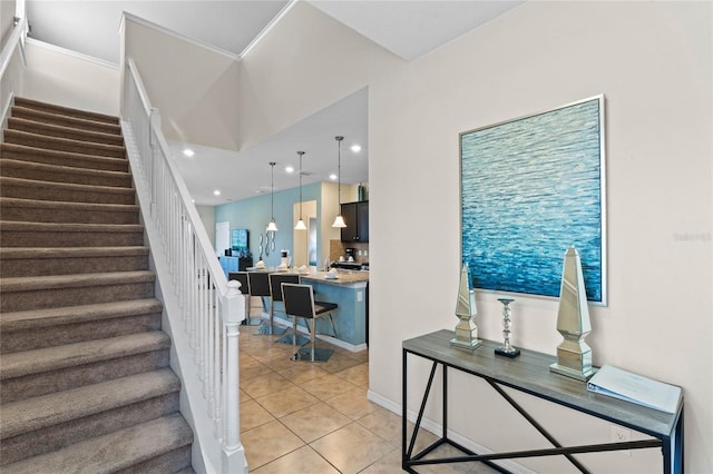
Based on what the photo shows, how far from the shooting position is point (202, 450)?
5.11 feet

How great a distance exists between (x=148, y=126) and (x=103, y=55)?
469cm

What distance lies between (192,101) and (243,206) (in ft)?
18.8

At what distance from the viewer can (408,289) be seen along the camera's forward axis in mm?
2441

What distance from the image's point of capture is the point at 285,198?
7.90 m

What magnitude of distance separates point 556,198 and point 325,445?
200 cm

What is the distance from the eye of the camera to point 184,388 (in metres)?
1.77

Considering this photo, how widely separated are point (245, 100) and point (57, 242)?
281 cm

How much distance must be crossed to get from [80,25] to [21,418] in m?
6.03

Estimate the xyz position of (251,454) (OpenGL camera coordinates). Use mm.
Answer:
(-641, -1325, -2031)

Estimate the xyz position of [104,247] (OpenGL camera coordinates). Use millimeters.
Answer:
(-1847, -77, -2443)

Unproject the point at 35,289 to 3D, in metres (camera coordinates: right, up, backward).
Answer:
(-1.88, -0.31, -1.96)

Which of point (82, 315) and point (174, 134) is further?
point (174, 134)

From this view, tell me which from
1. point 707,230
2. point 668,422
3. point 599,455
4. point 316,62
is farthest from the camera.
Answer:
point 316,62

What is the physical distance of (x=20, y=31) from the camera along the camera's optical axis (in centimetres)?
378

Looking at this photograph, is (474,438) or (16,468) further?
(474,438)

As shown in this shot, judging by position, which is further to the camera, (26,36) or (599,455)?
(26,36)

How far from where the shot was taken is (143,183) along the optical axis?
2951mm

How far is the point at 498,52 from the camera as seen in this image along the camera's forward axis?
1903 millimetres

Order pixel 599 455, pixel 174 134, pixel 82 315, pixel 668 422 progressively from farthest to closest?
pixel 174 134 > pixel 82 315 > pixel 599 455 > pixel 668 422

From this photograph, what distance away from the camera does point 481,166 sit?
6.51 ft

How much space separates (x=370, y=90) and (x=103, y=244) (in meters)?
2.39

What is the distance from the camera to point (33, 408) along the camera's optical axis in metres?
1.52
